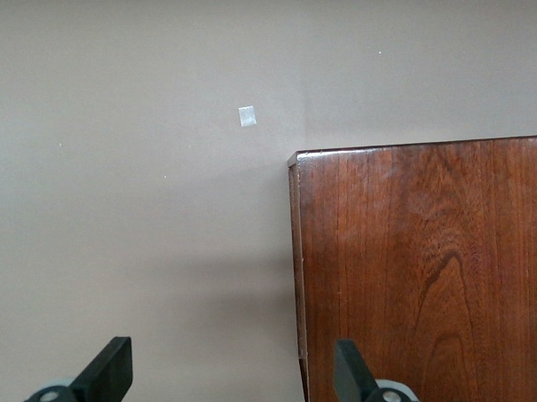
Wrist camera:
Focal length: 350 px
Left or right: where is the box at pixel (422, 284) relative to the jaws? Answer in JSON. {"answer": "right"}
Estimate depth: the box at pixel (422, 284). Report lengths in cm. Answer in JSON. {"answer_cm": 35.6}
